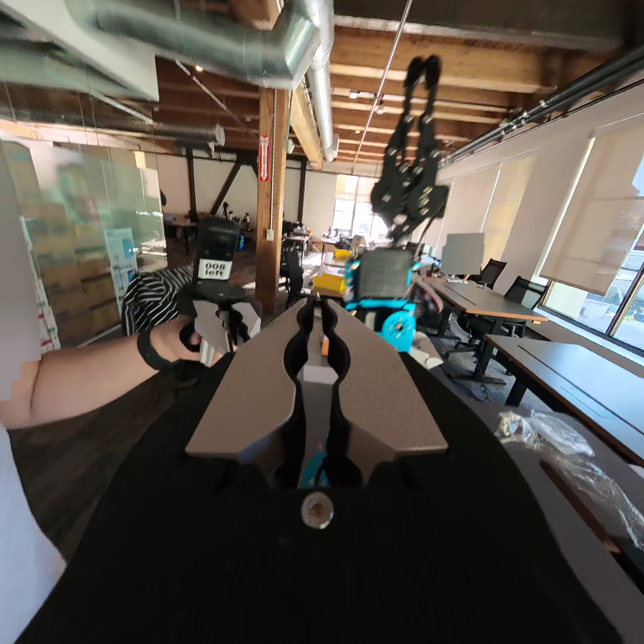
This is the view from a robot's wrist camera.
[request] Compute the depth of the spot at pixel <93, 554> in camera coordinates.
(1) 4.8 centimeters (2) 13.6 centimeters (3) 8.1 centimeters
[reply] 1
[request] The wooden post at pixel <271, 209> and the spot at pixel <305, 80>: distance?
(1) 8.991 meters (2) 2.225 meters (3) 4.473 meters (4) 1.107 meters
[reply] 2
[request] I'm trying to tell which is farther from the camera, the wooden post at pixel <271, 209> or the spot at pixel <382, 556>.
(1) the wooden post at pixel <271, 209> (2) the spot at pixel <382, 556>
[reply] 1
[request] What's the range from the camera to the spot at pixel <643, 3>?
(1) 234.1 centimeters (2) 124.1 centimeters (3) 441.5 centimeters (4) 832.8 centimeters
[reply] 1
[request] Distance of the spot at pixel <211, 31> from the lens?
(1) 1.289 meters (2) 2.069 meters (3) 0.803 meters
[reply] 2
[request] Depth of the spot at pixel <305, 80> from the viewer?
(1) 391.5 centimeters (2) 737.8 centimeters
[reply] 1
